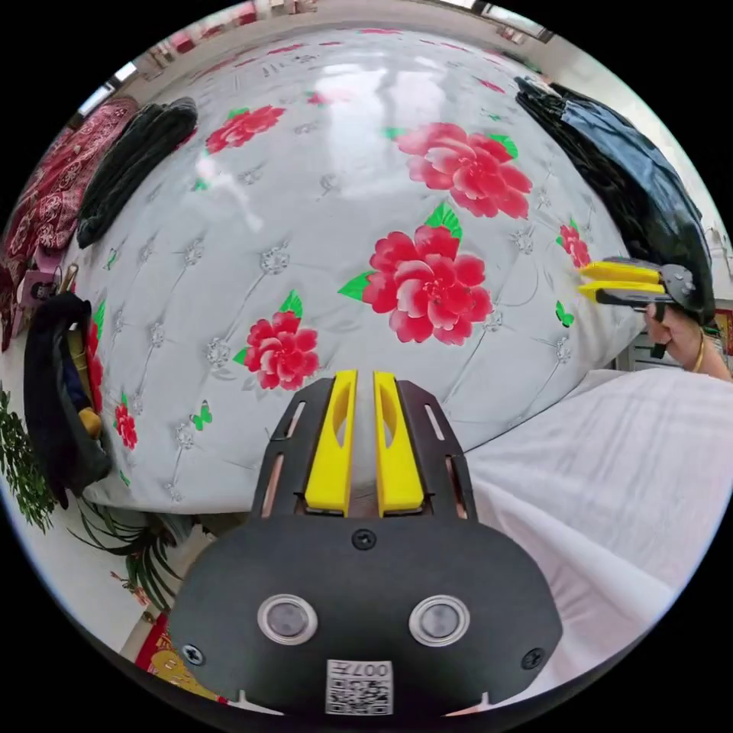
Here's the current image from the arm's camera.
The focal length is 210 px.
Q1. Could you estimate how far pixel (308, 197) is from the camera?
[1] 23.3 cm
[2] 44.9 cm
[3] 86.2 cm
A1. 1

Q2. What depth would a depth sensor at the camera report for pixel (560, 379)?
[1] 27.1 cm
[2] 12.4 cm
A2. 1

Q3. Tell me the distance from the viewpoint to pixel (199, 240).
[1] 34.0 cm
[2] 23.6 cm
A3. 2

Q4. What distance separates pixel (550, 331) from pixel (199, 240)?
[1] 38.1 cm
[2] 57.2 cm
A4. 2

